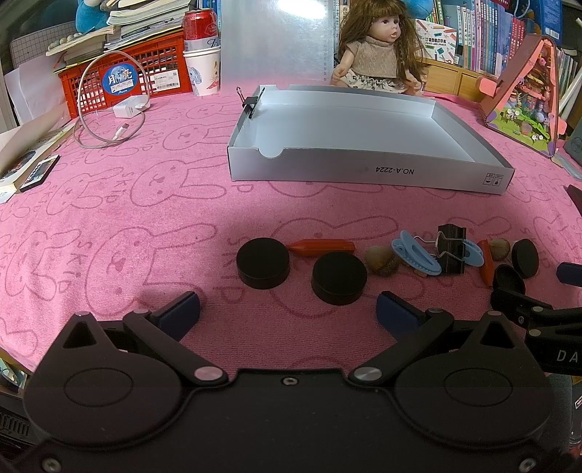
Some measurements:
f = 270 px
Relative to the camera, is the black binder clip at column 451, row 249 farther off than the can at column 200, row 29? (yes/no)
No.
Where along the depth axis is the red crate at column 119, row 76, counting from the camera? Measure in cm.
Roughly 47.1 cm.
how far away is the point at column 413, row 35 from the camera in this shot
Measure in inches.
I'd say 16.0 in.
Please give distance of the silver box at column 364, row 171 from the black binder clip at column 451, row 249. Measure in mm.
I'd say 105 mm.
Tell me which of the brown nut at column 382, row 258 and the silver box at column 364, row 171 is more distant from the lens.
That would be the silver box.
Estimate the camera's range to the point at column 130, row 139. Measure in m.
It's about 0.335 m away.
